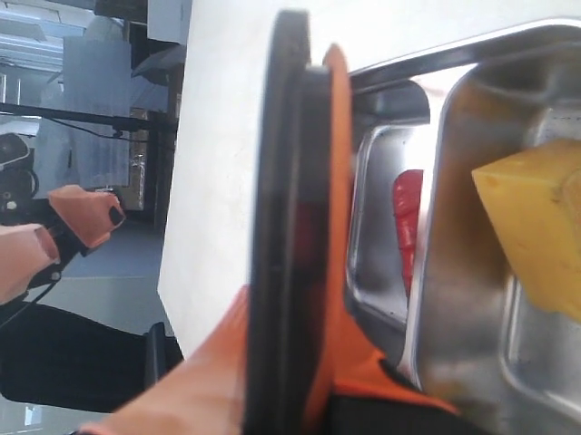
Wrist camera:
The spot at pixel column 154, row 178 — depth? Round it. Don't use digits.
Two hundred seven centimetres
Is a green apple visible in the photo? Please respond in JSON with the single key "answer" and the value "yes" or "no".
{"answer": "no"}
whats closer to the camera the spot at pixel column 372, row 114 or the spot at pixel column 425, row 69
The spot at pixel column 425, row 69
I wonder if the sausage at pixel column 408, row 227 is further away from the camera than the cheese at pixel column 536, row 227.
Yes
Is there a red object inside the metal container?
Yes, a red object is lying inside the metal container.
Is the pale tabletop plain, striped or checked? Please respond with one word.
Plain
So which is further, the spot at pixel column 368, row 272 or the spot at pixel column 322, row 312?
The spot at pixel column 368, row 272
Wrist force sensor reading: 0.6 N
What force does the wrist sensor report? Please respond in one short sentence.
The wrist sensor reports a force of 0.6 N.
